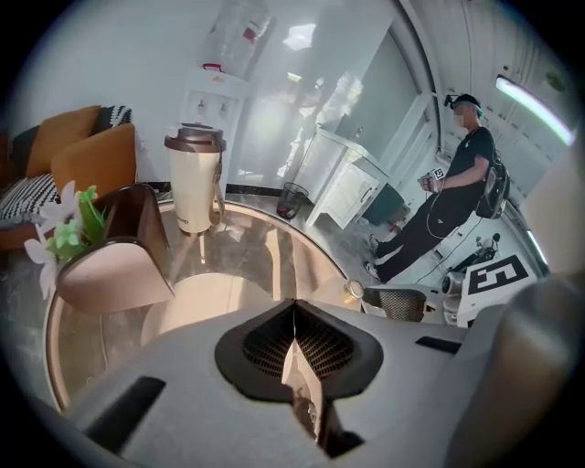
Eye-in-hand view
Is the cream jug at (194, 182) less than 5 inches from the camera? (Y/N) N.
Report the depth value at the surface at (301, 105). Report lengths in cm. The depth is 88 centimeters.
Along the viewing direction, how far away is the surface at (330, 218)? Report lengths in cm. About 162 centimeters.
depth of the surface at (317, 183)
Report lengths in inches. Around 46 inches.
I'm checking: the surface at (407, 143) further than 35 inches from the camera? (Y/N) Y.
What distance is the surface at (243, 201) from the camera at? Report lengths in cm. About 118 centimeters from the camera.
